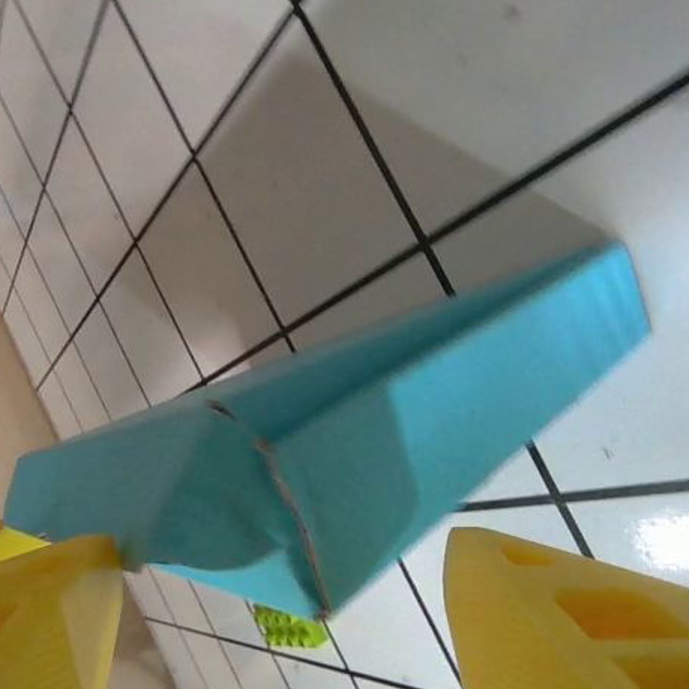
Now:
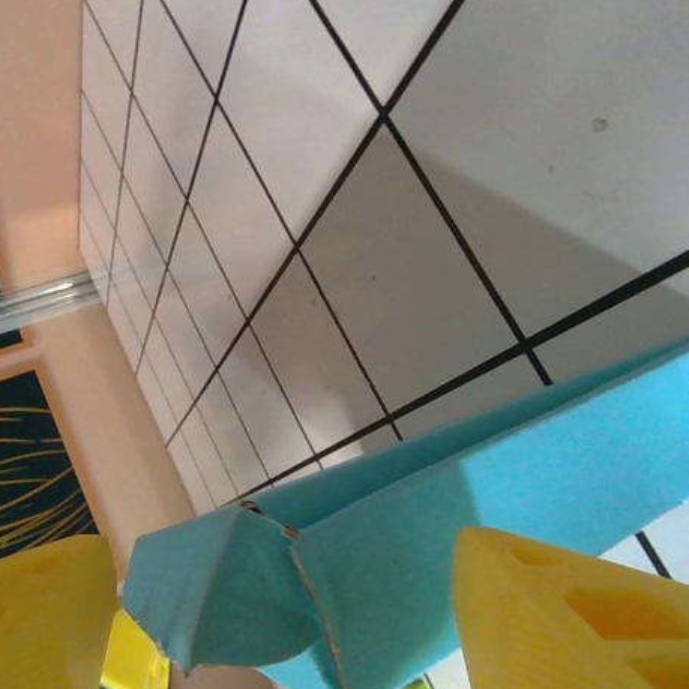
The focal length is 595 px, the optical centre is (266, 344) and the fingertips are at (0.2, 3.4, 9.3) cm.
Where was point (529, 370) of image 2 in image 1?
[429, 274]
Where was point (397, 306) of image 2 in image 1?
[297, 213]
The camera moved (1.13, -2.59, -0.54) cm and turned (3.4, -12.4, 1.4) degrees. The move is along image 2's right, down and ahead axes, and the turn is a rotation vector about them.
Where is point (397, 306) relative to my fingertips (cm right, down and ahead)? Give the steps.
Same point in image 1: (297, 213)
Lens distortion: small
With the camera's turn undone = (297, 213) rotated by (-3.4, 12.4, -1.4) degrees = (426, 243)
Shift in y = 243 − 306 = -63 px
Pixels from centre = 243 − 344 = -101 px
Depth = (focal length × move down − pixels from centre × move ahead) ÷ shift = (595 × (-2.59) − (-101) × (-0.54)) ÷ (-63) = (-1541.05 − 54.54) ÷ (-63) = -1595.59 ÷ (-63) = 25.3 cm
Right of the camera = (x − centre x) × depth ÷ focal length = (397 − 266) × 25.3 ÷ 595 = 5.6 cm
Down from the camera = (y − centre y) × depth ÷ focal length = (306 − 344) × 25.3 ÷ 595 = -1.6 cm
From the fingertips = (right, down, depth) − fingertips = (5.6, -1.6, 25.3) − (0.2, 3.4, 9.3) = (5.4, -5.0, 16.0) cm
Between the fingers? no
